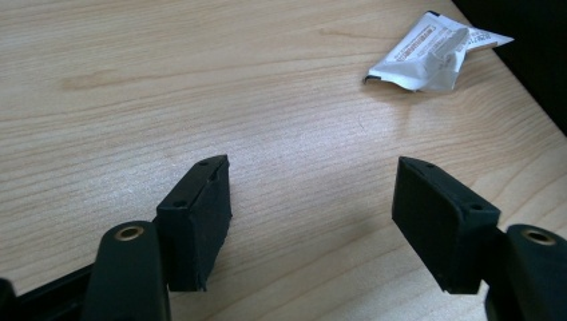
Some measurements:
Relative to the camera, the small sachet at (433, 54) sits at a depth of 13.1 cm.
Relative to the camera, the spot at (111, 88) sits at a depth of 11.9 cm.
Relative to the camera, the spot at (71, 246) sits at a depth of 9.5 cm.
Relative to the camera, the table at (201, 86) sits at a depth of 12.5 cm.
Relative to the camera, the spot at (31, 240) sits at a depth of 9.5 cm.
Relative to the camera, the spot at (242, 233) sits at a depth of 10.5 cm.
